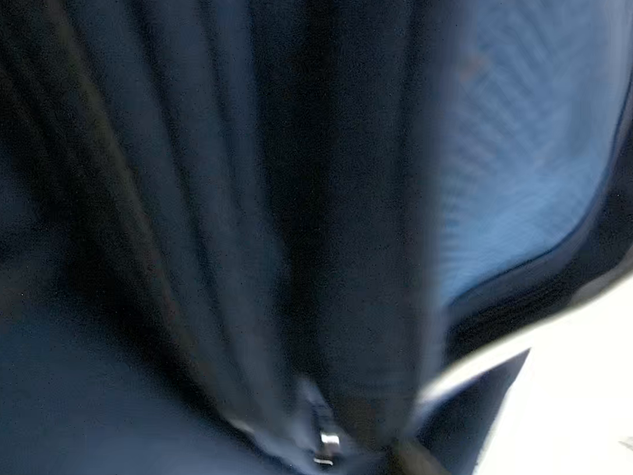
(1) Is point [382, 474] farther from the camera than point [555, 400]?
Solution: no
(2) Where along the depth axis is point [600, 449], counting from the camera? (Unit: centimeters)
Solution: around 68.5cm
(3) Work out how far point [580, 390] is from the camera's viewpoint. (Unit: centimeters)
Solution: around 71.9cm
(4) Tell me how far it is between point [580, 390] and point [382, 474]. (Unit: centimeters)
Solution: around 76.6cm
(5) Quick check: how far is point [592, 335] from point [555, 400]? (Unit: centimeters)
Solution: around 12.1cm
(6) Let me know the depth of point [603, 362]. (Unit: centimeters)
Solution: around 72.4cm
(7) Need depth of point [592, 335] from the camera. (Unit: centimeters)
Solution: around 74.2cm
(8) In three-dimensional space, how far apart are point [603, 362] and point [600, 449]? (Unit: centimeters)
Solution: around 12.7cm
